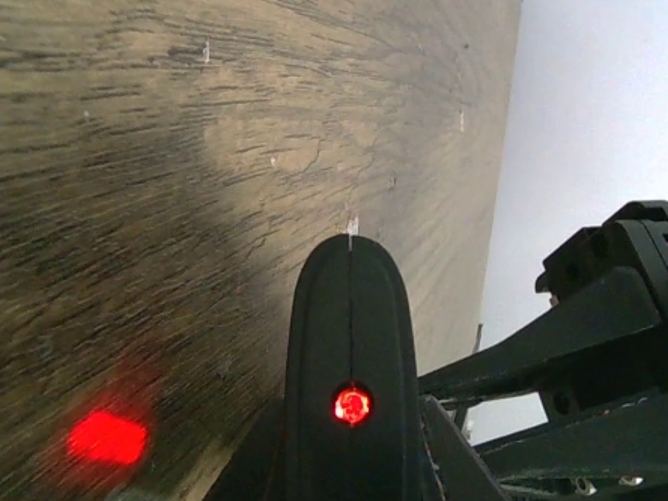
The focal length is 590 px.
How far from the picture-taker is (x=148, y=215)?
7.4 centimetres

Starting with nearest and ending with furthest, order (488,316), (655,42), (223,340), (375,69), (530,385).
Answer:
1. (223,340)
2. (375,69)
3. (530,385)
4. (655,42)
5. (488,316)

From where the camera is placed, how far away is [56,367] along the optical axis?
0.06 meters

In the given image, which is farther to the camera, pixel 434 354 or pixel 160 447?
pixel 434 354

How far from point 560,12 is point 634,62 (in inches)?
4.27

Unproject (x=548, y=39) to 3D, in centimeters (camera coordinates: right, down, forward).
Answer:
(26.9, -26.4, 71.7)

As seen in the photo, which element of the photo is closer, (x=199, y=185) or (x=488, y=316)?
(x=199, y=185)

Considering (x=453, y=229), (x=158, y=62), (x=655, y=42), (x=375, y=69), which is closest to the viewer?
(x=158, y=62)

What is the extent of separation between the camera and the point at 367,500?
66 millimetres

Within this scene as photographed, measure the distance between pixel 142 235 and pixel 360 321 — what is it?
0.03m

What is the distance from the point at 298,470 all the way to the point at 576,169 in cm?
75.8

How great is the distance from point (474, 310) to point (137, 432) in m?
0.62

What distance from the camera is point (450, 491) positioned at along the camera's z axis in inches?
2.60

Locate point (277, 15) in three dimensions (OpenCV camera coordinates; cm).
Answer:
(-1.0, -4.0, 9.8)

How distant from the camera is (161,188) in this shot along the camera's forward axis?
7.5cm

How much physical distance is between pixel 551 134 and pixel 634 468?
2.180ft

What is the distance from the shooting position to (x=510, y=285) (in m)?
0.81

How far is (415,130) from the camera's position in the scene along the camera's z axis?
0.22 m

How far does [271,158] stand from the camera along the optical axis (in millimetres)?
105

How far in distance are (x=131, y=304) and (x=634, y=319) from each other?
141mm

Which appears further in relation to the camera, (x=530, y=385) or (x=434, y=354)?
(x=434, y=354)

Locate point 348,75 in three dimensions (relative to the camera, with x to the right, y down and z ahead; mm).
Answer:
(3, -41, 137)

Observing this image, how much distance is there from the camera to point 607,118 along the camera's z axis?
0.72 metres
